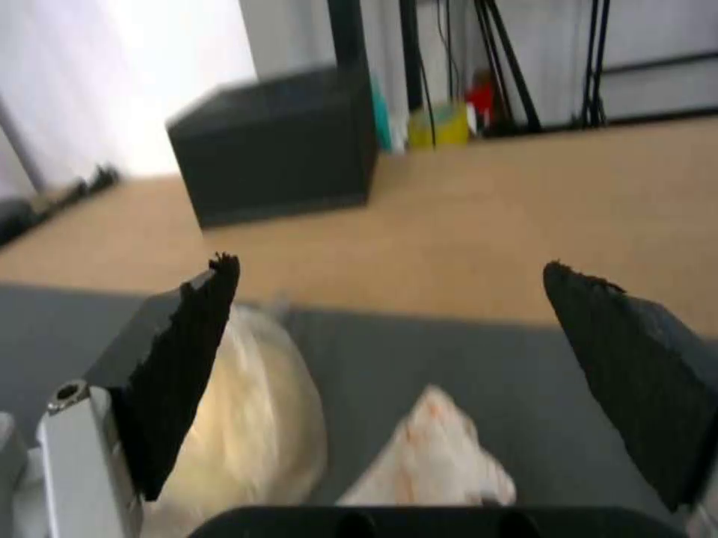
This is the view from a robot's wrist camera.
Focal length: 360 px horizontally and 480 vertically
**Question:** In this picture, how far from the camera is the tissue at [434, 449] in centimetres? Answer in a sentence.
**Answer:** The distance from the camera to the tissue at [434, 449] is 15.7 cm.

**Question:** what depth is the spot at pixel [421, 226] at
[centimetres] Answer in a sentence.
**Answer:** The spot at pixel [421, 226] appears at a camera distance of 34.3 cm.

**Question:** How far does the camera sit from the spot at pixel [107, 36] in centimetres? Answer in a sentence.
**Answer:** The camera depth at the spot at pixel [107, 36] is 58.3 cm.

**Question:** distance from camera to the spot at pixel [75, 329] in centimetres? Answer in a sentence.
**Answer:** From the lens, the spot at pixel [75, 329] is about 34.2 cm away.

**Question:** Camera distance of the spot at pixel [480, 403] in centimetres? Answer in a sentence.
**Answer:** From the lens, the spot at pixel [480, 403] is about 19.9 cm away.

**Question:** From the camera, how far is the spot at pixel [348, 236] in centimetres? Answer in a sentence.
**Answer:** The z-distance from the camera to the spot at pixel [348, 236] is 35.6 cm.

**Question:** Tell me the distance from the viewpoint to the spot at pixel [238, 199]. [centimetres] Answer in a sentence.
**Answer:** The distance between the lens and the spot at pixel [238, 199] is 41.3 cm.

